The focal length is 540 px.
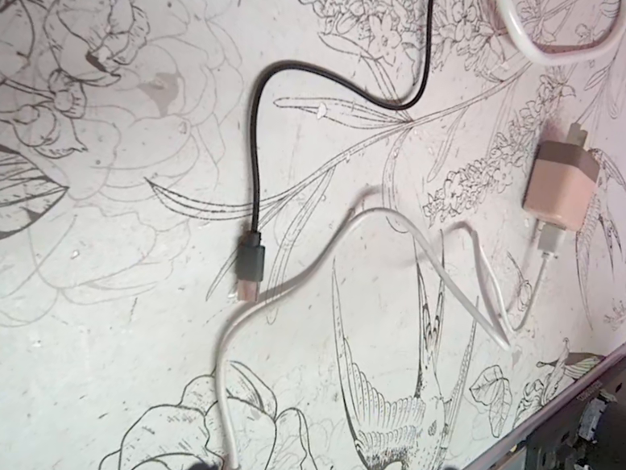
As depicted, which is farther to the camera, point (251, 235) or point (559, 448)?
point (559, 448)

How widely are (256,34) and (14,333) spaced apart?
4.63 inches

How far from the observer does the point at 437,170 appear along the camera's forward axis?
10.89 inches

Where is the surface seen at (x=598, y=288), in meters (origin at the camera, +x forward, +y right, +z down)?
(0.456, 0.241, 0.041)

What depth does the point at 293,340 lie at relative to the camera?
23.4 centimetres

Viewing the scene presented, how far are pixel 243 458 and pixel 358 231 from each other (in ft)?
0.330

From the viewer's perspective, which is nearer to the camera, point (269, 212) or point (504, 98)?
point (269, 212)

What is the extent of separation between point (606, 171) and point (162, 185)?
1.227 feet

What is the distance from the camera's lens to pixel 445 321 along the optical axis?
309mm

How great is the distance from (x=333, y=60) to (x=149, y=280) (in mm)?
106

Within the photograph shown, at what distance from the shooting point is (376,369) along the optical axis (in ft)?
0.904

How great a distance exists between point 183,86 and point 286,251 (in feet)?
0.247

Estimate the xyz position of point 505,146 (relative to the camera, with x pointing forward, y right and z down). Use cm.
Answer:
(31.5, 11.4, -5.0)

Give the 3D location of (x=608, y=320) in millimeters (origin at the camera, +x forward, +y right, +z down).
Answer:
(485, 265, 70)

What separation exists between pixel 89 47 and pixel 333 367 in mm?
164

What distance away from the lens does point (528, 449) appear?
1.356 feet

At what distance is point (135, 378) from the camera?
0.190 m

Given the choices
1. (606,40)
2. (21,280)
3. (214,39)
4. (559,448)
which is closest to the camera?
(21,280)

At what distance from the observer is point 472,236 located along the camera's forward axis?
12.13 inches

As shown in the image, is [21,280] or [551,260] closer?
[21,280]

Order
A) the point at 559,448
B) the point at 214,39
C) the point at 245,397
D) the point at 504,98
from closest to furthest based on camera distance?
the point at 214,39, the point at 245,397, the point at 504,98, the point at 559,448

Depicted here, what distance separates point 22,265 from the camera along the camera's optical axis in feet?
0.519

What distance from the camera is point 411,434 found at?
0.308 meters
